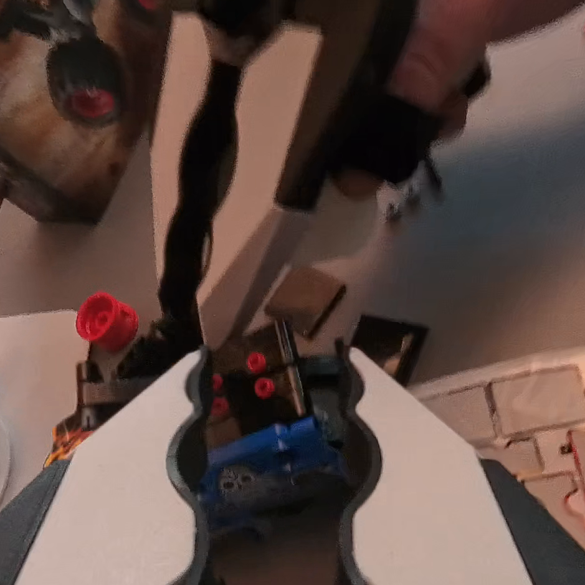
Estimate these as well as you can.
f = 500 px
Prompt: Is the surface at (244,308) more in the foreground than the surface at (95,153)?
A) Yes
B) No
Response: A

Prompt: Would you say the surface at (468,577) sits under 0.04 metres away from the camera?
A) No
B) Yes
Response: A

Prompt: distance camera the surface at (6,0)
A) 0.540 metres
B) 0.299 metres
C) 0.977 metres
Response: B

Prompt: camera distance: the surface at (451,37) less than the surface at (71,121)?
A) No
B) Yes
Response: B

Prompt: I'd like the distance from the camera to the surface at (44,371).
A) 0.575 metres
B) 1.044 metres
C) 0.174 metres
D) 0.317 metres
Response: D

